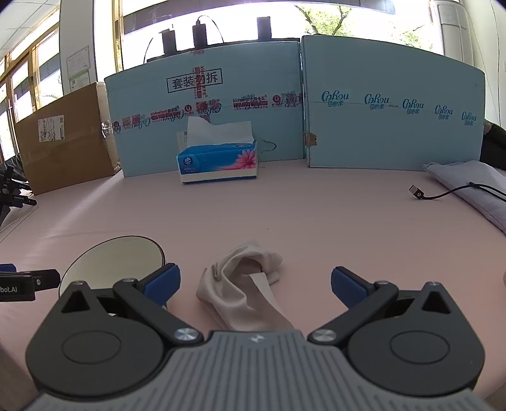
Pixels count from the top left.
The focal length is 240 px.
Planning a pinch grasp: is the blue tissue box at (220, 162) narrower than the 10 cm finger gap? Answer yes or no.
Yes
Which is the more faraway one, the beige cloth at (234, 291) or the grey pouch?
The grey pouch
